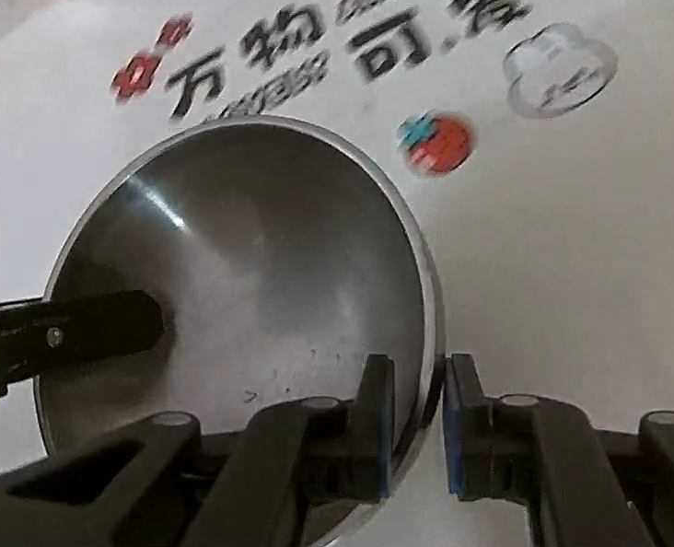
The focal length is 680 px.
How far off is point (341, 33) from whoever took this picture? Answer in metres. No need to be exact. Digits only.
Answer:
0.30
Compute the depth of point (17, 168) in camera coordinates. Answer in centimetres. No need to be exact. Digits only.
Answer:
37
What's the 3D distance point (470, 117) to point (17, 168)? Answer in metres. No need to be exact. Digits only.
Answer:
0.27
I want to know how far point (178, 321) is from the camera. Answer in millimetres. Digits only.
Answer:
194
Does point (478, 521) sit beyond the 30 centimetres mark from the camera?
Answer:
no
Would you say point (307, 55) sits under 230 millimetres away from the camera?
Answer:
no
